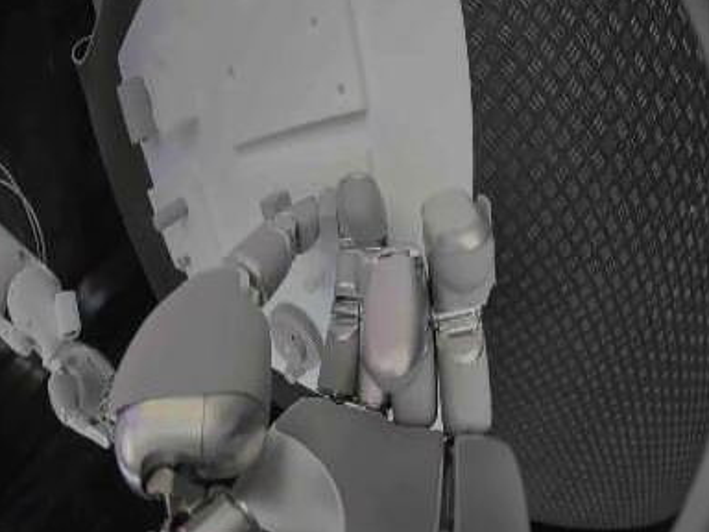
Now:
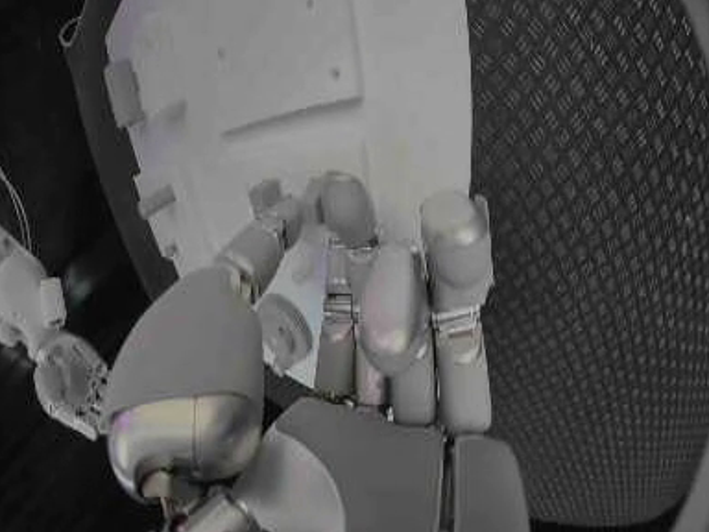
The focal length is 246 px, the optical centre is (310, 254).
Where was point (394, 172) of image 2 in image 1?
[399, 180]
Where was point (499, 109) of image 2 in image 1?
[499, 113]
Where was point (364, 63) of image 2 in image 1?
[367, 76]
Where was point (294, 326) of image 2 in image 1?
[306, 334]
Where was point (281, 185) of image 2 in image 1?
[291, 195]
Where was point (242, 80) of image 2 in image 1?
[252, 96]
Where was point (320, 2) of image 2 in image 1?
[323, 20]
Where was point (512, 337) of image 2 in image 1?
[519, 337]
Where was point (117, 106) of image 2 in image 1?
[130, 122]
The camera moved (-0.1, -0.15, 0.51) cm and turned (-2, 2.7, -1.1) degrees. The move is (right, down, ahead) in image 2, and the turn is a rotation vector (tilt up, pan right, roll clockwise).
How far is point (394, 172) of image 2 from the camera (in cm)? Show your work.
Same point in image 1: (399, 180)
Lens distortion: too large to triangulate
Depth ~ 11.6 cm
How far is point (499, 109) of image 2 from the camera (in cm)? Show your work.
Same point in image 1: (499, 113)
Lens distortion: too large to triangulate
Depth ~ 8.2 cm
